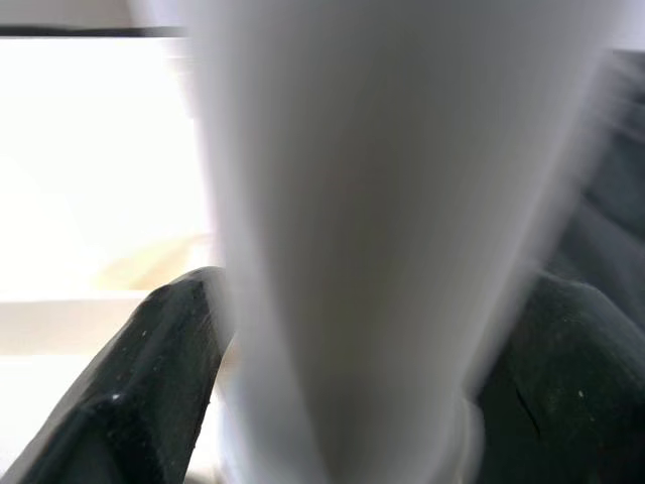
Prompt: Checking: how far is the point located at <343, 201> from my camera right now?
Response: About 5.5 cm

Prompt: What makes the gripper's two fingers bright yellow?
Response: They're black, not yellow.

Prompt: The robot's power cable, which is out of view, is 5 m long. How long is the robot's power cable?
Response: The power cable is 5 m long.

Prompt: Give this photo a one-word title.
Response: Closeup

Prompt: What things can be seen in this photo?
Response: A blurry grey-white object, two dark gripper fingers, a bright white area on the left and some dark material on the right.

